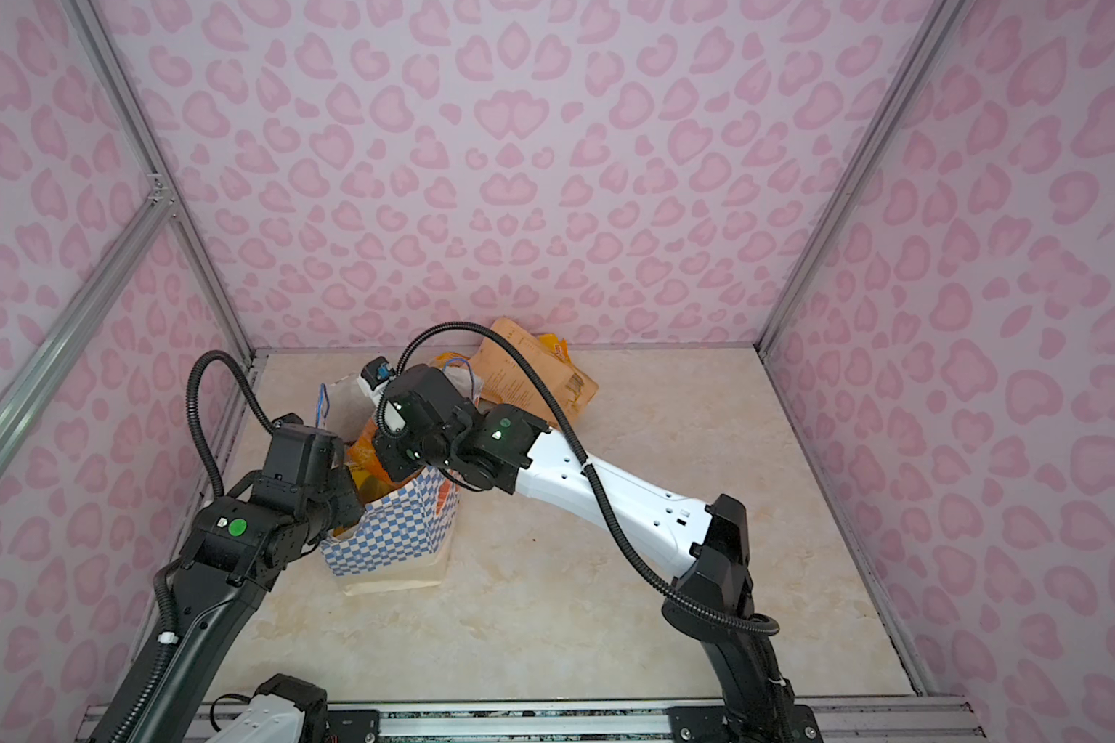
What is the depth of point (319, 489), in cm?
55.3
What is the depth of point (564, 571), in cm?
90.3
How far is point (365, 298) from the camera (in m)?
1.152
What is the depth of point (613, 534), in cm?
47.4
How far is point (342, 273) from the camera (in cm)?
110.8
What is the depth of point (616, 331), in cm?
124.4
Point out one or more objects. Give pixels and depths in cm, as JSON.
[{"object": "yellow orange snack behind pouch", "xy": [550, 338], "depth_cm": 118.4}, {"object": "aluminium frame strut", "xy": [122, 258], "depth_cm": 80.5}]
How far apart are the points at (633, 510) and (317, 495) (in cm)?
33.5
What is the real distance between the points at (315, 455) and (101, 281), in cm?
48.9
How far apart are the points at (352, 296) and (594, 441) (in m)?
0.583
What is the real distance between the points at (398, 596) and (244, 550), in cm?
46.8
